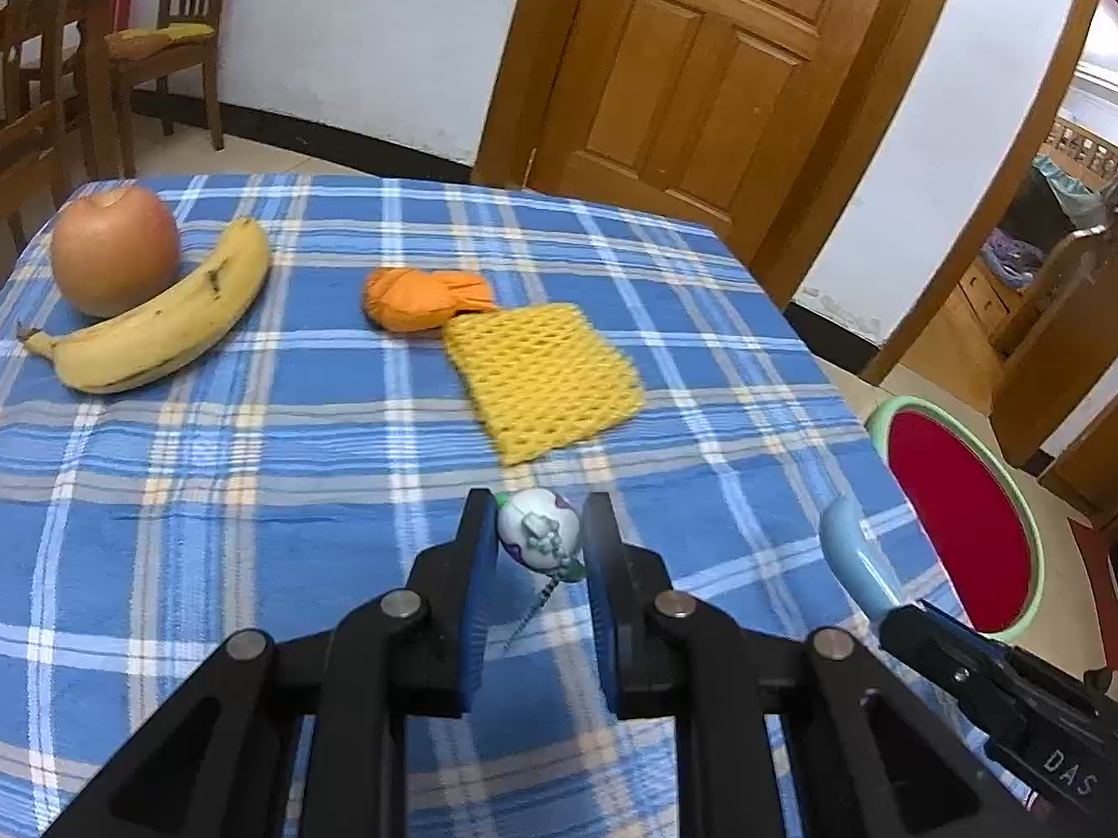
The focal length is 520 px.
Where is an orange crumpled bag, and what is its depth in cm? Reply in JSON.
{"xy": [426, 299], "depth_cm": 23.2}
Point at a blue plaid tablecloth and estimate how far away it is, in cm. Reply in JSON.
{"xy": [216, 491], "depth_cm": 16.3}
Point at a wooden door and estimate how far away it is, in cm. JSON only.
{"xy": [721, 11], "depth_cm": 110.9}
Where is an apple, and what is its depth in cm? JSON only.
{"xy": [115, 251], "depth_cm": 17.0}
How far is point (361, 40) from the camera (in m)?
1.197
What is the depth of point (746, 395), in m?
0.294
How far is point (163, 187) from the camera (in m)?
0.284
